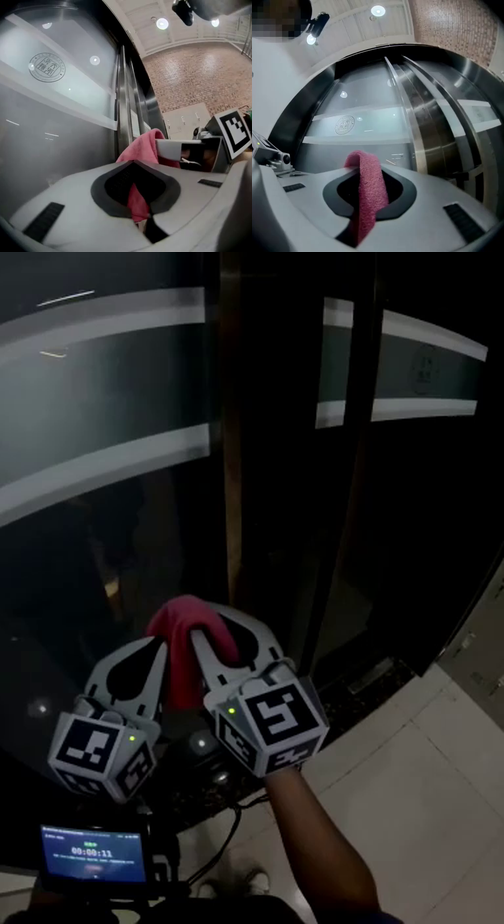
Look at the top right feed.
- Okay, point x=313, y=107 versus point x=405, y=84: which one's closer to the camera?
- point x=405, y=84
- Give the range difference of point x=357, y=95 relative to point x=440, y=120. Write numbers in words.
- twenty-three centimetres
- Based on this photo, what's the distance between point x=351, y=105 and point x=313, y=107? Write numbers in words.
- forty-seven centimetres
- Determine whether point x=334, y=123 is positioned farther from the camera than point x=327, y=68.
- nope
